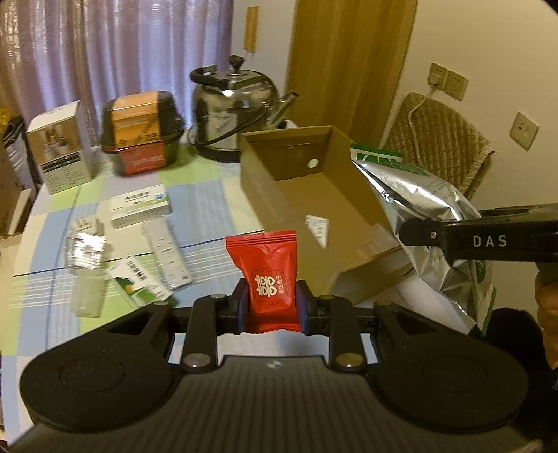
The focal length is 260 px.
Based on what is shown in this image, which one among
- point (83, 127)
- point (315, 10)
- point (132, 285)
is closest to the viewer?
point (132, 285)

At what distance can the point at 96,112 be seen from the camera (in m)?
1.167

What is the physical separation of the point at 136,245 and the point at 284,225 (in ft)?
0.874

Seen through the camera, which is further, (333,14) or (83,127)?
(333,14)

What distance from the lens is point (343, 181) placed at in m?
0.560

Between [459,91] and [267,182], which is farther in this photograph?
[459,91]

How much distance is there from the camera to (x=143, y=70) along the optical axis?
3.914 feet

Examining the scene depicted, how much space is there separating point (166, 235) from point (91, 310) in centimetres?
18.5

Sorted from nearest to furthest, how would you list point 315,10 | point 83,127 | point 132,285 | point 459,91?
1. point 132,285
2. point 83,127
3. point 315,10
4. point 459,91

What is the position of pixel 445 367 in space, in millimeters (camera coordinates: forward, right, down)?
(49, 44, 37)

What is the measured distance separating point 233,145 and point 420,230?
1.691 ft

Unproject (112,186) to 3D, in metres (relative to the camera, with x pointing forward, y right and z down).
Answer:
(0.520, -0.376, -0.083)

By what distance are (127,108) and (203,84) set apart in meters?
0.189

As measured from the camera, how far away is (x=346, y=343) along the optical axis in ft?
0.224

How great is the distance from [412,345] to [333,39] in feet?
2.911

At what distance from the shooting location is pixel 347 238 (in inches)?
19.08

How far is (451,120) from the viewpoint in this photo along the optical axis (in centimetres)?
67.1

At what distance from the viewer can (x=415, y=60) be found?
75.6cm

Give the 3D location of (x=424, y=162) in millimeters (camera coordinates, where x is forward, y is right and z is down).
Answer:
(802, 534, -213)

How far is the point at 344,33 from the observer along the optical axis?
2.186 ft

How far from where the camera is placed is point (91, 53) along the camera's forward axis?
0.923m

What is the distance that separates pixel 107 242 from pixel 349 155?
0.501 metres

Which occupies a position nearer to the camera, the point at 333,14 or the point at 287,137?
the point at 287,137
